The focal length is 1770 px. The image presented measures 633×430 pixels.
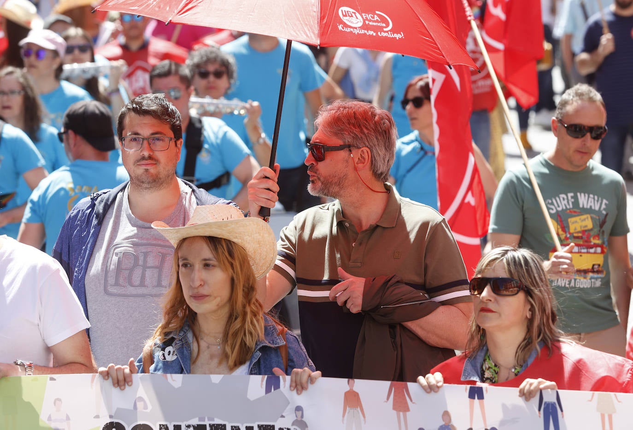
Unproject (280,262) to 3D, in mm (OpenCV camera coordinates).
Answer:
(-164, 216, 8055)

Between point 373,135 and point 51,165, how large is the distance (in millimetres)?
6454

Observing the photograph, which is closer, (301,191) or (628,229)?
(628,229)

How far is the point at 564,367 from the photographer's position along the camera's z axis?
6617 millimetres

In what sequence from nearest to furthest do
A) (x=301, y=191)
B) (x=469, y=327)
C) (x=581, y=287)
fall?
1. (x=469, y=327)
2. (x=581, y=287)
3. (x=301, y=191)

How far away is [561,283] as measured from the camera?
10055mm

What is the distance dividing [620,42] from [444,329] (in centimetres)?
1109

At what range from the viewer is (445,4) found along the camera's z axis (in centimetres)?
991

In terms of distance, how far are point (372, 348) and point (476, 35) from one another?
248cm

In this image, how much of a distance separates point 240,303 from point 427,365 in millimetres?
1161

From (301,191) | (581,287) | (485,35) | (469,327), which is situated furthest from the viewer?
(301,191)

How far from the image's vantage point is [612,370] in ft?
21.6

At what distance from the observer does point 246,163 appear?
470 inches

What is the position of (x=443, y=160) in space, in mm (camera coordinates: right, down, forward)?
(740, -318, 10352)

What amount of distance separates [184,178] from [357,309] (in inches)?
183

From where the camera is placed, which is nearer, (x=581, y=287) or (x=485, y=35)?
(x=581, y=287)

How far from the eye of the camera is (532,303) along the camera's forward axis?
686 centimetres

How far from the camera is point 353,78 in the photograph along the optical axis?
19.8 meters

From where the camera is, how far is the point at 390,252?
7.61m

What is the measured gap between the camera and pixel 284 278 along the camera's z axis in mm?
8023

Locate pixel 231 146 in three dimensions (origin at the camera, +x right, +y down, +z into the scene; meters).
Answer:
(-0.57, -0.46, 11.93)

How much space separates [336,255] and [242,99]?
24.6 feet

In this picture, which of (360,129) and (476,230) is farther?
(476,230)
